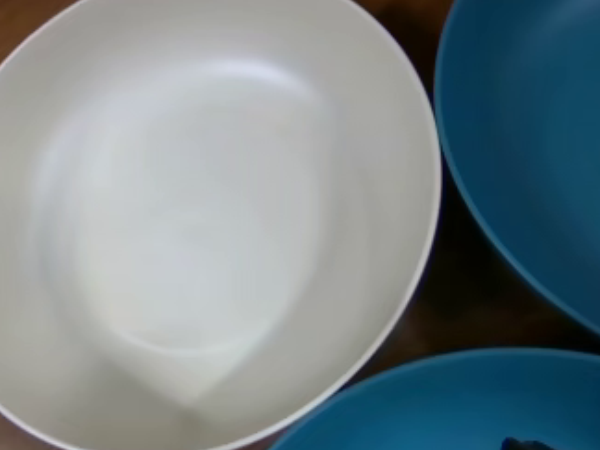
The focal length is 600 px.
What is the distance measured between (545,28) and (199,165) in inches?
6.22

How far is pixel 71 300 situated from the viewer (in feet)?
0.842

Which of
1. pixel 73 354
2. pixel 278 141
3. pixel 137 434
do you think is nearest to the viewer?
pixel 137 434

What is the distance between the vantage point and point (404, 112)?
0.229 metres

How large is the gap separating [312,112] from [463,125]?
0.235 feet

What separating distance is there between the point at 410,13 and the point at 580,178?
4.26 inches

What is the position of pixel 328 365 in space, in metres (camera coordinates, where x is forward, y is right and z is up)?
(0.210, 0.009, -0.049)

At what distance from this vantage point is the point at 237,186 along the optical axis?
0.885 ft

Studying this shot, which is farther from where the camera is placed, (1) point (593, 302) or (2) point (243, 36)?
(2) point (243, 36)

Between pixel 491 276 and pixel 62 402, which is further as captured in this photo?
pixel 491 276

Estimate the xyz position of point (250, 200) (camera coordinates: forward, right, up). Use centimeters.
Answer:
(26.6, -2.2, 1.0)

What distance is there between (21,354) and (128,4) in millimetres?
162

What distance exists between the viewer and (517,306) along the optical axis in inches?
9.32

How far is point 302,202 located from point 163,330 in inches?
3.18

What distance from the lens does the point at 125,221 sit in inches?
10.68

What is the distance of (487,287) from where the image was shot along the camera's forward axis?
24.1 cm

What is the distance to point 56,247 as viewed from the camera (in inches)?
10.47

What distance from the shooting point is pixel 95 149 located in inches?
11.11

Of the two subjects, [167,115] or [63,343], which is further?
[167,115]

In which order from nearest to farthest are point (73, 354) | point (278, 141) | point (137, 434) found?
1. point (137, 434)
2. point (73, 354)
3. point (278, 141)

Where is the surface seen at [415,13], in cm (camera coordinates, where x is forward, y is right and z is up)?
(29.2, 5.3, 9.8)

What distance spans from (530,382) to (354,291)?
6.8 cm

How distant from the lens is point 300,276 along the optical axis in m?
0.250
